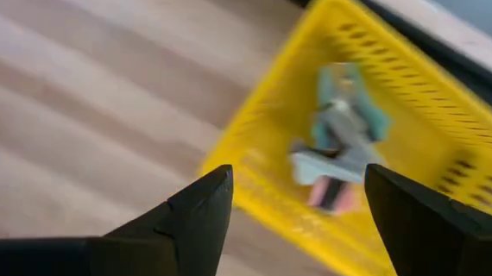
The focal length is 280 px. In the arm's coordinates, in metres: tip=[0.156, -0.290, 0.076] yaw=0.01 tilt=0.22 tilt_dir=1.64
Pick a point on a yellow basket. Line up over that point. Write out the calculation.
Yellow basket: at (453, 145)
Going straight down, the gripper lands at: (295, 142)
Gap right in the image ~ 0.109 m
Gap up in the image ~ -0.004 m
Image right, in the arm's axes = (cos(yaw), sin(yaw)) = (cos(0.01), sin(0.01)) = (1.000, 0.010)
Image up, in the arm's axes = (-sin(yaw), cos(yaw)) = (-0.010, 1.000)
Move = gap right * image right + gap up * image up = 0.109 * (1.000, 0.010) + (-0.004) * (-0.010, 1.000) = (0.109, -0.003) m
Target = tip + move = (0.156, -0.290) + (0.109, -0.003) = (0.265, -0.293) m
Length of the move = sqrt(0.109**2 + (-0.003)**2) = 0.109 m
Lined up before moving (within 0.02 m)? 0.109 >= 0.02, so no
